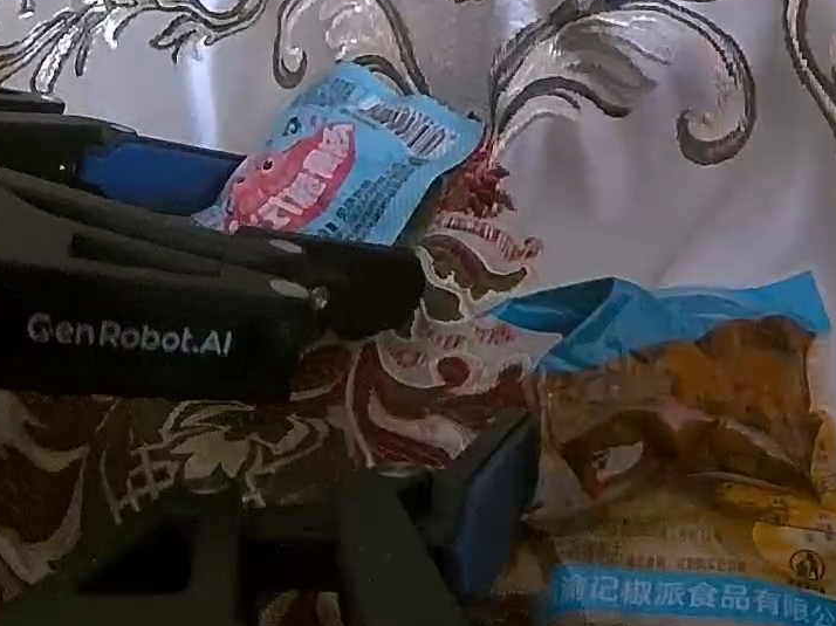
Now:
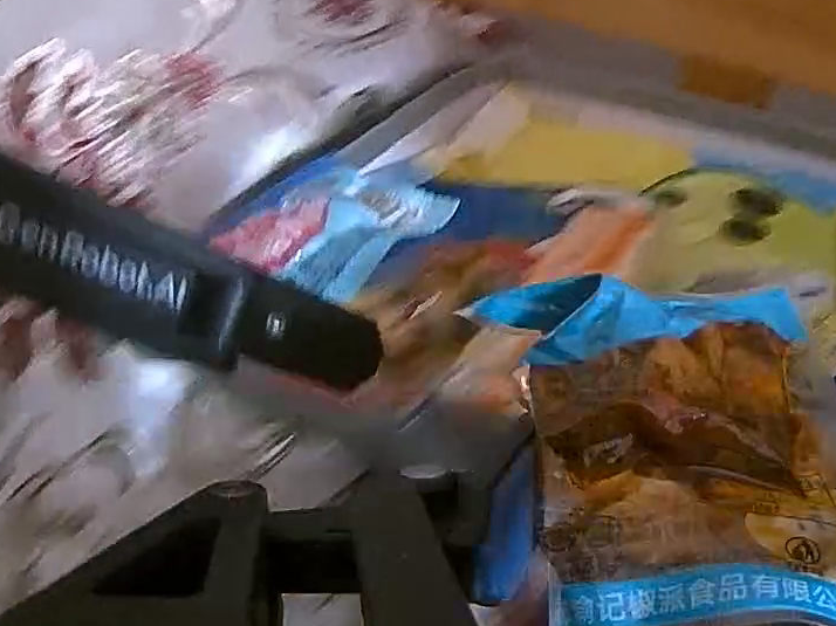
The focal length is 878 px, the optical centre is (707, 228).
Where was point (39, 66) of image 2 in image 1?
out of view
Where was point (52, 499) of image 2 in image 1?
out of view
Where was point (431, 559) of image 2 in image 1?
on the gripper
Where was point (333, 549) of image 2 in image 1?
on the gripper
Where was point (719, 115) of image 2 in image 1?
out of view
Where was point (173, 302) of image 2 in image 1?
on the gripper
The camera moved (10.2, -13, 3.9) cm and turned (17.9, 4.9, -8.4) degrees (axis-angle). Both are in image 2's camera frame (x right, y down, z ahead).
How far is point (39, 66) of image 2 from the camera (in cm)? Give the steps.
Same point in image 1: out of view, so can't triangulate
Depth by eye ~ 32.5 cm
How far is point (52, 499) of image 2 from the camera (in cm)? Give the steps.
Same point in image 1: out of view, so can't triangulate
Depth by eye ~ 24.1 cm
